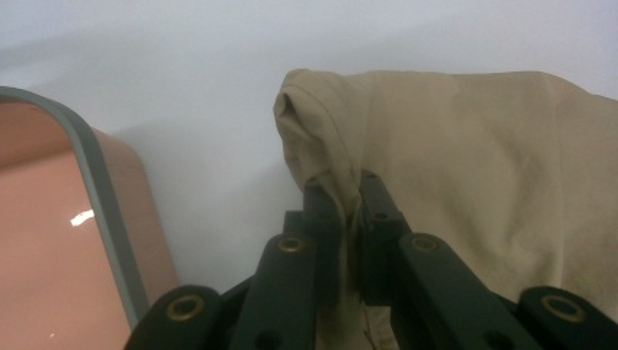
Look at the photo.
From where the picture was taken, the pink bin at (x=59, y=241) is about 8.8 inches away.
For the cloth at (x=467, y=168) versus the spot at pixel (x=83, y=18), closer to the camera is the cloth at (x=467, y=168).
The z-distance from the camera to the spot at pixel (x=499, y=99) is 7.9 inches.
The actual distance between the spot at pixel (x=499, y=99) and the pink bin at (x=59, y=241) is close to 12.4 inches.
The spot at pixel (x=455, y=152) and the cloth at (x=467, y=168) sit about 0.5 inches from each other.
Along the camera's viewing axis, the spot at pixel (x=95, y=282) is 8.9 inches out.
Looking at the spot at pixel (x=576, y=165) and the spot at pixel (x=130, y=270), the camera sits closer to the spot at pixel (x=130, y=270).
